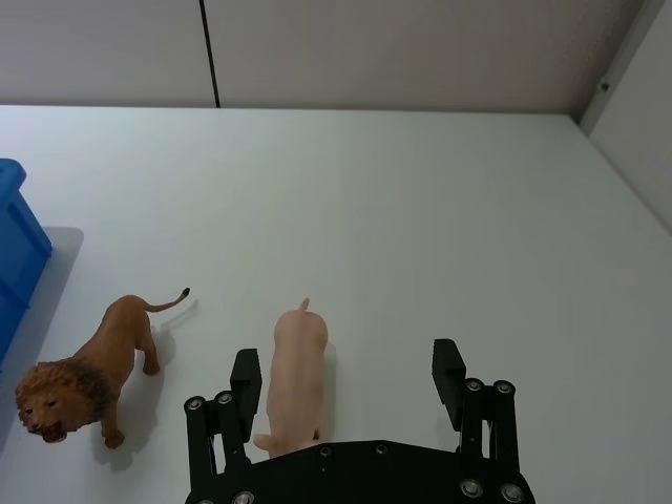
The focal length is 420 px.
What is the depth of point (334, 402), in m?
0.246
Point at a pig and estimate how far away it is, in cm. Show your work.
Pixel: (295, 379)
Edge pixels: (270, 374), (322, 384)
Span in pixels = sqrt((322 - 270)**2 + (384 - 374)**2) = 53 px
Physical span ~ 2.8 cm
Distance from the camera = focal length * physical span / span in pixels = 420 * 2.8 / 53 = 22.2 cm
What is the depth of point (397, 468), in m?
0.107
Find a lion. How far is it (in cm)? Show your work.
Pixel: (84, 383)
Edge pixels: (55, 443), (129, 295)
Span in pixels = sqrt((129 - 55)**2 + (443 - 295)**2) = 165 px
Physical span ~ 7.9 cm
Distance from the camera = focal length * physical span / span in pixels = 420 * 7.9 / 165 = 20.1 cm
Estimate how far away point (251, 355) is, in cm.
16.4
